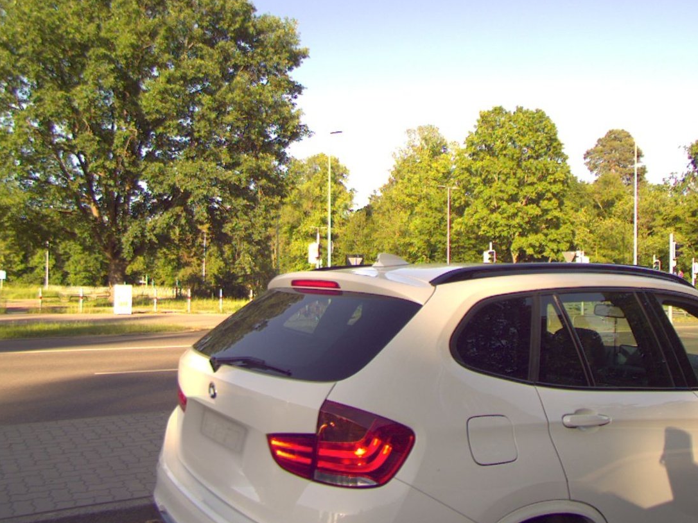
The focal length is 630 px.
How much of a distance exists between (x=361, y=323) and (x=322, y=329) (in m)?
0.14

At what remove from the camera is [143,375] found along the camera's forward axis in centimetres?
866

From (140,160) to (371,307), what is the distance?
106 feet

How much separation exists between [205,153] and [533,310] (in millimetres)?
32491

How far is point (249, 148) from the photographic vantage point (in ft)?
120

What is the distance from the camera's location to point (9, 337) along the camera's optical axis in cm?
1389

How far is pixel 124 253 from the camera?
35961mm

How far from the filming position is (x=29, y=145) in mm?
29299

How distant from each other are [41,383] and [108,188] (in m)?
28.6

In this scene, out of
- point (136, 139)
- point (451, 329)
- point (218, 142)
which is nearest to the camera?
point (451, 329)

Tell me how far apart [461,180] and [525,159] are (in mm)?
9196

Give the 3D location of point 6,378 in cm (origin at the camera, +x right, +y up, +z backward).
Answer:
(-450, -148, -804)

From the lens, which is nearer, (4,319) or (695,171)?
(4,319)

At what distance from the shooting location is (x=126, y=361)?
1002cm

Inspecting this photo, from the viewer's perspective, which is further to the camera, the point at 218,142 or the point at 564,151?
the point at 564,151

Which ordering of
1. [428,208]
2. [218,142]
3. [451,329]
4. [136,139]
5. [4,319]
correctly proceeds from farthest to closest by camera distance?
[428,208] > [218,142] > [136,139] > [4,319] > [451,329]

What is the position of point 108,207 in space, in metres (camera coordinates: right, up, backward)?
(-13.54, 2.91, -34.89)

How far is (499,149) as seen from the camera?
78.2m

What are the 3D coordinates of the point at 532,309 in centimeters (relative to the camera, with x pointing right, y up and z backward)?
(69, -18, -242)

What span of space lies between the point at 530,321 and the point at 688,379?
1.47 meters

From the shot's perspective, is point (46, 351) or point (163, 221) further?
point (163, 221)

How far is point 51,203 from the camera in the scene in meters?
34.9

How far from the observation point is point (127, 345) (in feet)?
40.1
